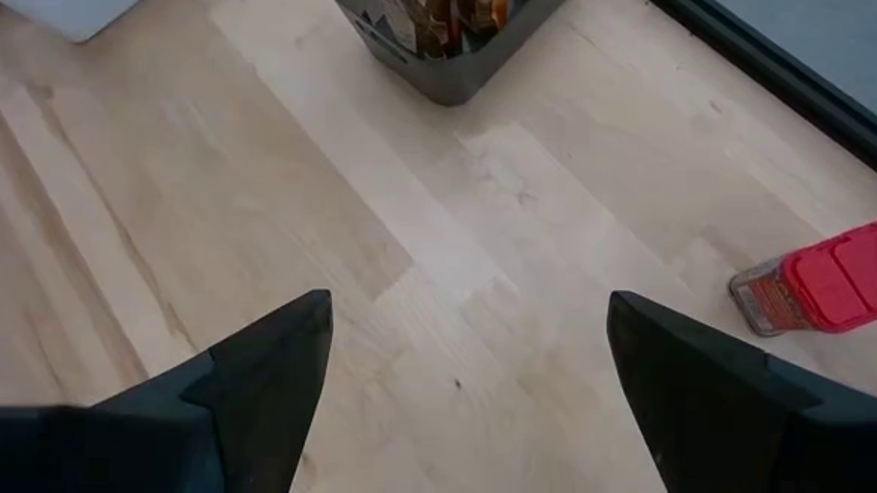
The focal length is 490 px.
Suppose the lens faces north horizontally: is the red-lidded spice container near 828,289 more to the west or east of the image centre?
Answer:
east
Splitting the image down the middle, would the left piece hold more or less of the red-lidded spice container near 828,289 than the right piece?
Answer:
less
